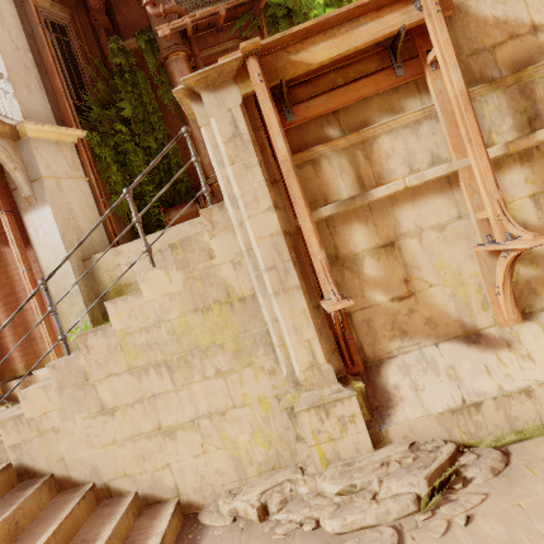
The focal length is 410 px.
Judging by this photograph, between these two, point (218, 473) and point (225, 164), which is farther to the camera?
point (218, 473)

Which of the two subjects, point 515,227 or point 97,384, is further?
point 97,384

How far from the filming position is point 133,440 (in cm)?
464

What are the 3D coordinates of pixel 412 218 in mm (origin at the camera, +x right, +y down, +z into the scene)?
(1517, -574, 4632)

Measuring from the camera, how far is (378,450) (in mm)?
4215

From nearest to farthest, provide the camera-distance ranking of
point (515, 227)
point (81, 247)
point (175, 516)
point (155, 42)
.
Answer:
point (515, 227) → point (175, 516) → point (81, 247) → point (155, 42)

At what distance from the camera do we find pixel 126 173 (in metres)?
8.36

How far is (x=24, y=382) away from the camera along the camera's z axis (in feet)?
24.1

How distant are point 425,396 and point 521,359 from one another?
1047 mm

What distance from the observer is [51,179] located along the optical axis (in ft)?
22.7

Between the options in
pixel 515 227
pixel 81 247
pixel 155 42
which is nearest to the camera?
pixel 515 227

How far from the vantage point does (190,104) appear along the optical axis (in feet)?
14.9

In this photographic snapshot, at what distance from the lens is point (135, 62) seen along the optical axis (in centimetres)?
895

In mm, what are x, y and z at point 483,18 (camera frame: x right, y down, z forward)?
(2210, -2674, 4615)

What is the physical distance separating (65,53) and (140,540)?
979cm

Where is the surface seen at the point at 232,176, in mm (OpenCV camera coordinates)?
(-434, -991, 4280)

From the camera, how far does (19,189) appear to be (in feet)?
21.7

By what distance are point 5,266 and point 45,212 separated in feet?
5.15

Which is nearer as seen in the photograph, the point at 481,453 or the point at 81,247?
the point at 481,453

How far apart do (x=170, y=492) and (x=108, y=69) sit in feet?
30.3

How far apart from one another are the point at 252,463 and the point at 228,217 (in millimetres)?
2842

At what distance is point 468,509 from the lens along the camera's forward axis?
348cm

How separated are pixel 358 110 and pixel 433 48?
0.87 m
